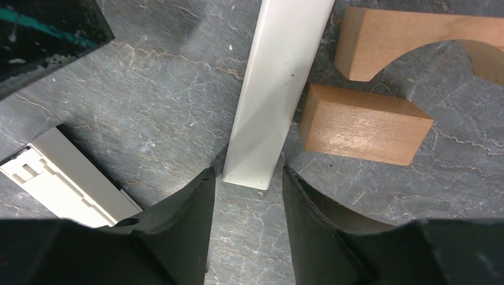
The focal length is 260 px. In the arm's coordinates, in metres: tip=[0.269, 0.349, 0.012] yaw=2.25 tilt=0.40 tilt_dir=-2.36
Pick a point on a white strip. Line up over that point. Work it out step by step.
White strip: at (293, 19)
Going straight down, the gripper lands at: (248, 172)
Offset right in the picture ≈ 0.021 m
Offset up in the picture ≈ 0.081 m
Picture right, in the arm's axes = (cos(yaw), sin(yaw)) = (cos(2.25), sin(2.25)) = (-0.628, 0.778)
Picture up, in the arm's axes = (-sin(yaw), cos(yaw)) = (-0.778, -0.628)
Move = offset right · picture right + offset up · picture up = 0.021 · (-0.628, 0.778) + 0.081 · (-0.778, -0.628) = (-0.076, -0.035) m
Target = tip + move = (0.269, 0.349) + (-0.076, -0.035) = (0.193, 0.314) m
Distance to move = √((-0.076)² + (-0.035)²) = 0.084 m
Lined up before moving (within 0.02 m)? 0.084 ≥ 0.02, so no
